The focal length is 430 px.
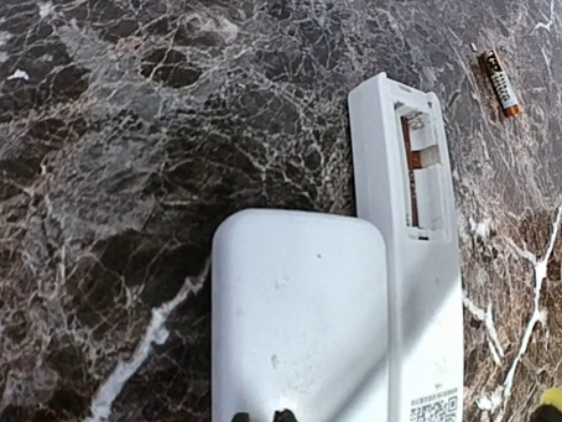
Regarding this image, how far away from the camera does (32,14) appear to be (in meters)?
0.106

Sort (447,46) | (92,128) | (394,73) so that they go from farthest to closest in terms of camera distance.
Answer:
(447,46) > (394,73) > (92,128)

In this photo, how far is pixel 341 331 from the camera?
0.115m

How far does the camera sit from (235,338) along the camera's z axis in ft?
0.334

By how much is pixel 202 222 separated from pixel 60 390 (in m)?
0.062

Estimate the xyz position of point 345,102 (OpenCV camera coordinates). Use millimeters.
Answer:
(26, -43, 162)

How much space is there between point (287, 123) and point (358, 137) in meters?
0.026

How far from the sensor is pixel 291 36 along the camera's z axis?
15.6 centimetres

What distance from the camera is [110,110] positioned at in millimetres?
114

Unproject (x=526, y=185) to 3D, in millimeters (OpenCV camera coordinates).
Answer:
(150, -15, 229)

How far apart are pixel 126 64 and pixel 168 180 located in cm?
3.9

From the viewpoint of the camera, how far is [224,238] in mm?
109

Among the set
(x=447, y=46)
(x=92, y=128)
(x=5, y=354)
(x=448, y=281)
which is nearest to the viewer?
(x=5, y=354)

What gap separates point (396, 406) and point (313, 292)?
0.048 meters

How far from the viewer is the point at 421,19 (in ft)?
0.682

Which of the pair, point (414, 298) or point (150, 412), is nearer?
point (150, 412)

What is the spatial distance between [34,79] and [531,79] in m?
0.317

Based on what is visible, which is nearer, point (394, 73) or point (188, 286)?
point (188, 286)

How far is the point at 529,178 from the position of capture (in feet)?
0.763

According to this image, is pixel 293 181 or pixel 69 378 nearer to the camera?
pixel 69 378

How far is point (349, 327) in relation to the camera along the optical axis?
11.6cm

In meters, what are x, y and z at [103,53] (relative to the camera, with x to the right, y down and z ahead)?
(-0.054, -0.048, 0.116)

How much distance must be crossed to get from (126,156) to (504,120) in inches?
8.59
